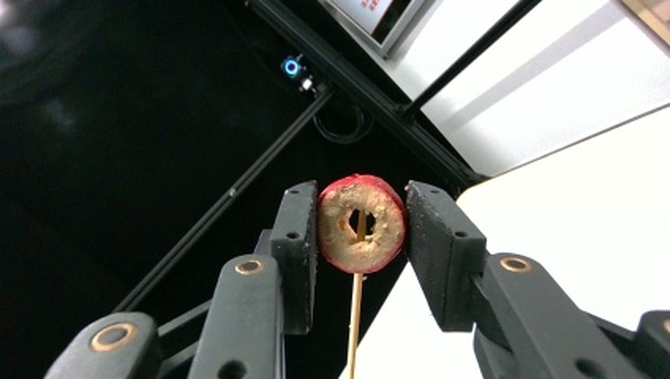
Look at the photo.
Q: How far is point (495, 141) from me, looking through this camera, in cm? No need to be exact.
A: 162 cm
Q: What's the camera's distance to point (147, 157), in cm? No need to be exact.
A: 118 cm
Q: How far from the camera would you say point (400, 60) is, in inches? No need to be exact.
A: 64 in
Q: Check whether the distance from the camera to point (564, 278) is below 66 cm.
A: yes
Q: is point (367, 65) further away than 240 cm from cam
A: no
